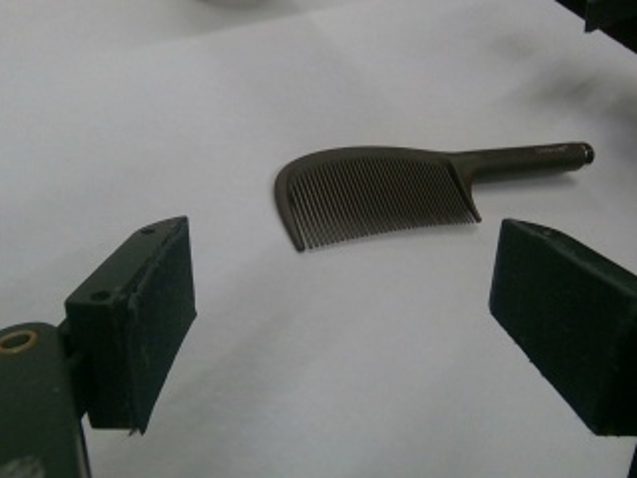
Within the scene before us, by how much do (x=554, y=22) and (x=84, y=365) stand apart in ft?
1.797

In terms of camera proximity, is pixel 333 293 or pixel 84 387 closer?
pixel 84 387

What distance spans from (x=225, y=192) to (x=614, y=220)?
0.253 m

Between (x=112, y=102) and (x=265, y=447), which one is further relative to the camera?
(x=112, y=102)

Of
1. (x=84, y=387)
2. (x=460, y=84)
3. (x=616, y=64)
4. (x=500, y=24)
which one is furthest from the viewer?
(x=616, y=64)

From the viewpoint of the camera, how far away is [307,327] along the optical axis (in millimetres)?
167

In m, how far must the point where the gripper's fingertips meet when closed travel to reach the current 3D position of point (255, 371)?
0.065

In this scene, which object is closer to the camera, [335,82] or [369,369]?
[369,369]

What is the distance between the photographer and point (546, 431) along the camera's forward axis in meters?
0.181

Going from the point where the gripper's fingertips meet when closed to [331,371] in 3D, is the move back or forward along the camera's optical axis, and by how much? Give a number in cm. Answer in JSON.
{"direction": "forward", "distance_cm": 4.9}

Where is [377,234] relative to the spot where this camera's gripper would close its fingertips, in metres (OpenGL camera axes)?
(0.023, 0.004, -0.096)

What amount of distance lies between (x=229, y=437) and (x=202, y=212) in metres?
0.089

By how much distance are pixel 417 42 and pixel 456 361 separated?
256mm

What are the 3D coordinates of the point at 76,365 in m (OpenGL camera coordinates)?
(-0.036, -0.019, -0.062)

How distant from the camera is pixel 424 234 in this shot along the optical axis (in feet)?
0.722

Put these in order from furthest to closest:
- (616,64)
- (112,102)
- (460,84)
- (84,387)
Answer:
(616,64) > (460,84) > (112,102) > (84,387)

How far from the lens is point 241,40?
0.856 ft

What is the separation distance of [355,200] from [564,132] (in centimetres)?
22.0

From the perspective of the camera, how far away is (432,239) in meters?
0.219

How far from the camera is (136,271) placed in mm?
72

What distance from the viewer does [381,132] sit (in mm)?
256

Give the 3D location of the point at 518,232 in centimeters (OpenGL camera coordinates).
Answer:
(4.4, 0.2, -9.7)

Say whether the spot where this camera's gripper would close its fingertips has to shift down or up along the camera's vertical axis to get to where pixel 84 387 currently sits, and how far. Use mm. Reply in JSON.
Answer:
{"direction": "down", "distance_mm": 21}

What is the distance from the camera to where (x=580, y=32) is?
468 millimetres

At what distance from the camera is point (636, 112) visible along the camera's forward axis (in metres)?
0.398

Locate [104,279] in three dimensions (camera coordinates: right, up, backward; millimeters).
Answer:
(-36, -7, -70)

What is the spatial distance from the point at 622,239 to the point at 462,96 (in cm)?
14.0
